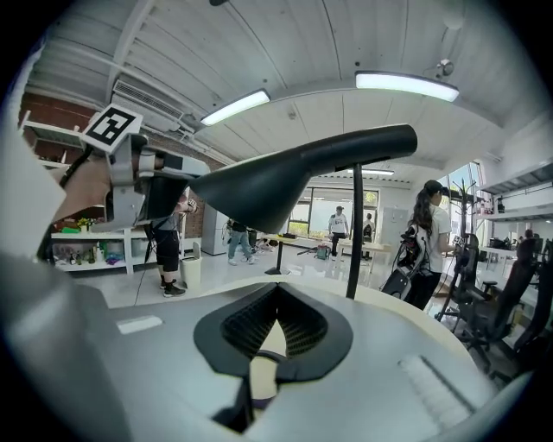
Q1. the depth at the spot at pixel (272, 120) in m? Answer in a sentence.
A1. Relative to the camera, the spot at pixel (272, 120) sits at a depth of 1.84m.

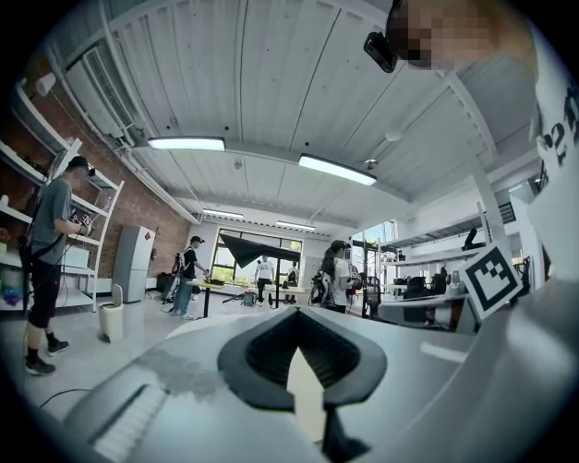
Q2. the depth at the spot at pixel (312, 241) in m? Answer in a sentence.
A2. Relative to the camera, the spot at pixel (312, 241) sits at a depth of 4.73m.

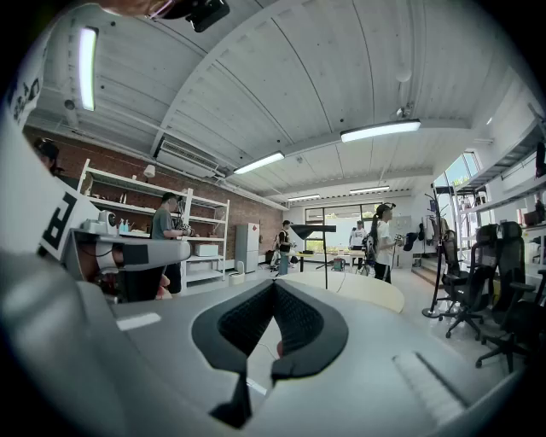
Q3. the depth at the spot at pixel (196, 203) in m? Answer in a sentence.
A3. Relative to the camera, the spot at pixel (196, 203) sits at a depth of 2.62m.

